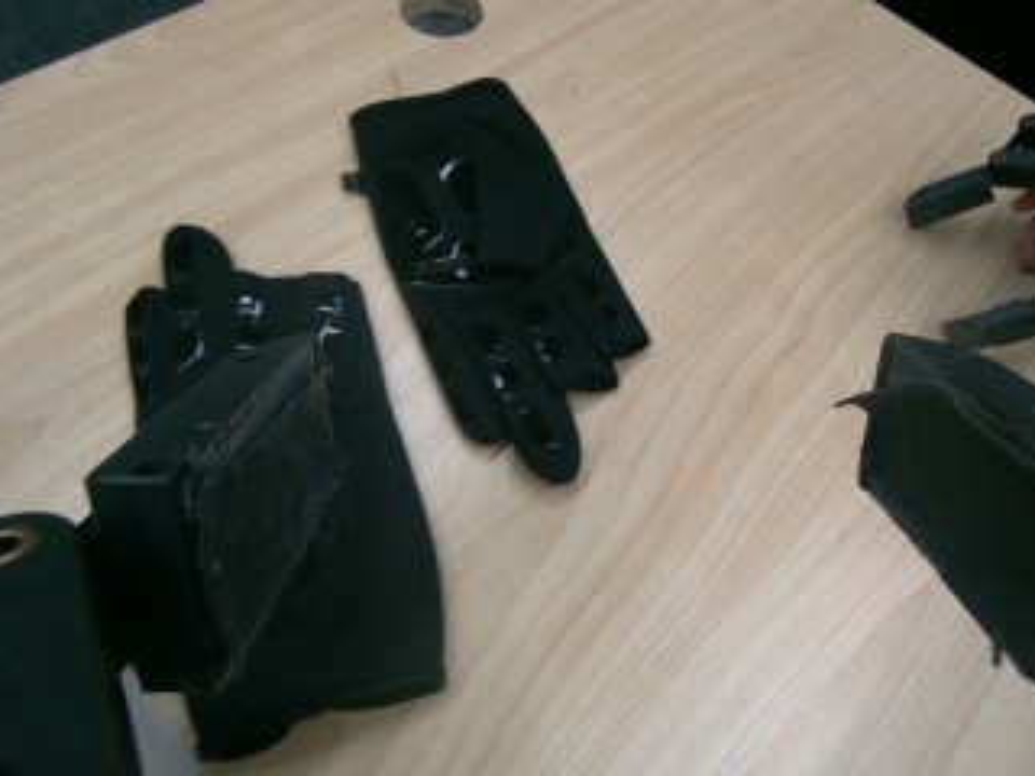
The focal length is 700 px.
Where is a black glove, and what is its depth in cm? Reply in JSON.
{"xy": [522, 312], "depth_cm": 31.0}
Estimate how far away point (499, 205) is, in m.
0.338
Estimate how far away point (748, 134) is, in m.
0.417
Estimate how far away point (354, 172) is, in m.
0.353
